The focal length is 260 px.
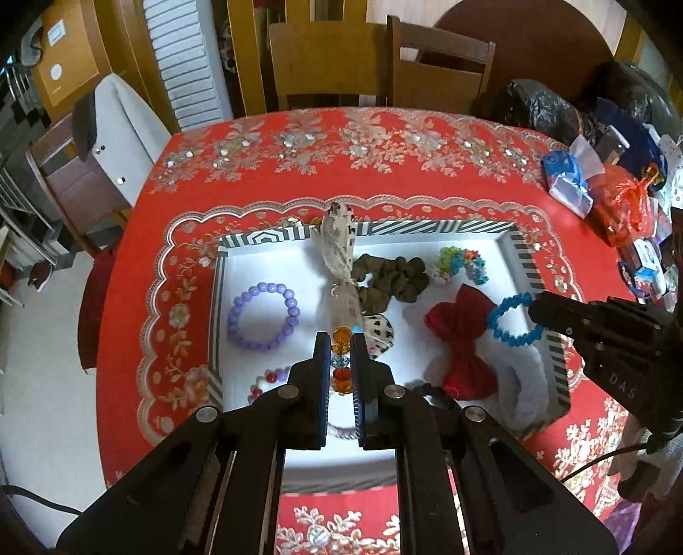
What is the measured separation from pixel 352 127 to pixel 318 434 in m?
0.44

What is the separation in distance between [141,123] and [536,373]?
888 millimetres

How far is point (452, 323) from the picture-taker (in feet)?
0.71

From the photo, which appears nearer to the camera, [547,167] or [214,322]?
[214,322]

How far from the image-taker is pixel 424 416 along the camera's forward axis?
64 mm

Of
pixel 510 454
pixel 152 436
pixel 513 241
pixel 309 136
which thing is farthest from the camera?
pixel 309 136

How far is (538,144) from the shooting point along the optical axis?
0.44m

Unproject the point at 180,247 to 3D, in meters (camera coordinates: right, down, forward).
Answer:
(-0.188, -0.037, 0.273)

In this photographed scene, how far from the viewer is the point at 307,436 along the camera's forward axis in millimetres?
64

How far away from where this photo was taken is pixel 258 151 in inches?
13.87

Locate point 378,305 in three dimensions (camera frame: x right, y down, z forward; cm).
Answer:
(3.6, 2.3, 23.3)

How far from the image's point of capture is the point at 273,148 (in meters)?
0.36

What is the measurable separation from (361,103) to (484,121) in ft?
1.71

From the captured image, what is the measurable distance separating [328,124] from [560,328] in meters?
0.42

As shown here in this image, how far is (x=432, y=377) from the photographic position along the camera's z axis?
0.22 meters

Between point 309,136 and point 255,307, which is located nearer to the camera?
point 255,307

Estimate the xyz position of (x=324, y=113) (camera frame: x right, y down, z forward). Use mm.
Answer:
(-25, -300, 409)

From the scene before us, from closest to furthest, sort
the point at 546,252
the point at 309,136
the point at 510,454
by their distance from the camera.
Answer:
the point at 510,454 < the point at 546,252 < the point at 309,136

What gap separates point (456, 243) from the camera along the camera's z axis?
280 mm

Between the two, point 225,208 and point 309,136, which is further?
point 309,136

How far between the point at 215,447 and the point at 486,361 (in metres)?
0.24

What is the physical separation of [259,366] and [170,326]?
109 mm

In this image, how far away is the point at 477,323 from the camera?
0.725 feet
